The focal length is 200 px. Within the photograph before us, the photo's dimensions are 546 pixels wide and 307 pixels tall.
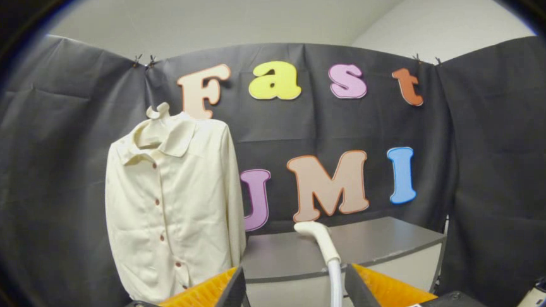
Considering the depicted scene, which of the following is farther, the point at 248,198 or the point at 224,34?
the point at 224,34

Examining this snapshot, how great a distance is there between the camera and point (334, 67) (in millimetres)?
876

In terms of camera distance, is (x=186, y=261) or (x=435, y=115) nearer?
(x=186, y=261)

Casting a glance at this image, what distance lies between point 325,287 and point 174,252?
37.5 centimetres

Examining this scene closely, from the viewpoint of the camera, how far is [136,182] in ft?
1.506

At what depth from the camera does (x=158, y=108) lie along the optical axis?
50.3cm

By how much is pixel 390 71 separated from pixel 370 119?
37.8 cm

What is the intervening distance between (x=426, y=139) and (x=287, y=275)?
93.8cm

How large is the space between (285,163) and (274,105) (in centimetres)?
29.2

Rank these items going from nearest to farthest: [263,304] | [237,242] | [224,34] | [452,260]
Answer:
1. [263,304]
2. [237,242]
3. [452,260]
4. [224,34]

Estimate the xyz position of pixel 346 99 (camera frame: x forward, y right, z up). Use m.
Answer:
(0.851, 0.321, 0.290)

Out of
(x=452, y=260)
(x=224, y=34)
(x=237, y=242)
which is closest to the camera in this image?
(x=237, y=242)

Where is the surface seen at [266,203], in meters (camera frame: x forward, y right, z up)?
(0.800, -0.029, -0.231)

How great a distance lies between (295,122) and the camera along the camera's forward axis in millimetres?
844

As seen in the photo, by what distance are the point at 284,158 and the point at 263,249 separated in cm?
42.5

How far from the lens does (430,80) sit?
2.671 feet

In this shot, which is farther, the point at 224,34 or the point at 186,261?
the point at 224,34

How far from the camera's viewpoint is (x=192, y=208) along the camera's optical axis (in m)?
0.432

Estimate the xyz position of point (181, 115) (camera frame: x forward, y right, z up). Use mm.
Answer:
(515, -255, 127)

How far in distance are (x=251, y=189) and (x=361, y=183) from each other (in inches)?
18.27

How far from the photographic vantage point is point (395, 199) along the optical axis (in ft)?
2.538

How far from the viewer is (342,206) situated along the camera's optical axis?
787 millimetres

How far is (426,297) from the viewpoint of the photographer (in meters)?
0.058
